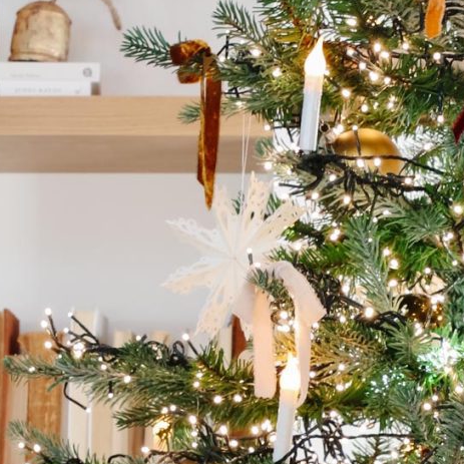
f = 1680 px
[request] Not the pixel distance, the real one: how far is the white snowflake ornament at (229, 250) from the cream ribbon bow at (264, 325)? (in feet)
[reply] 0.3 feet.
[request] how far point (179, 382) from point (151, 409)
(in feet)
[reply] 0.2 feet.
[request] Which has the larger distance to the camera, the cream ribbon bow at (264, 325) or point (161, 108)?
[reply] Point (161, 108).
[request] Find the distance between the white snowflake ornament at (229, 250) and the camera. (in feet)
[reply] 4.8 feet.
